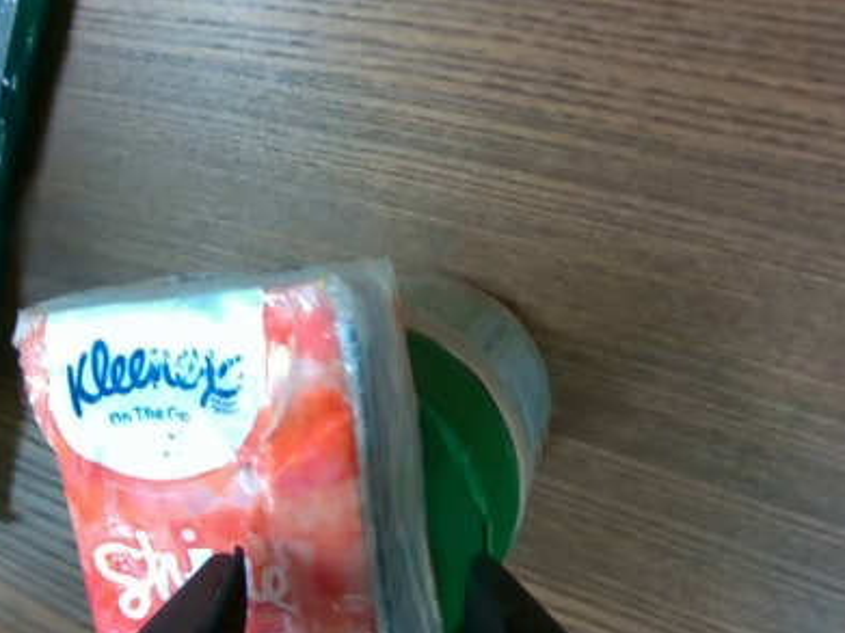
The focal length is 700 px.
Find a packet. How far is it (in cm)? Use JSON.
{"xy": [219, 387], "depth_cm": 9.4}
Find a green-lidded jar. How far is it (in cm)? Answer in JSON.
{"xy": [474, 353], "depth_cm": 13.7}
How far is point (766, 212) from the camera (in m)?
0.160
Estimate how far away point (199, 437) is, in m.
0.096
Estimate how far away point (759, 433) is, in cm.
17.1
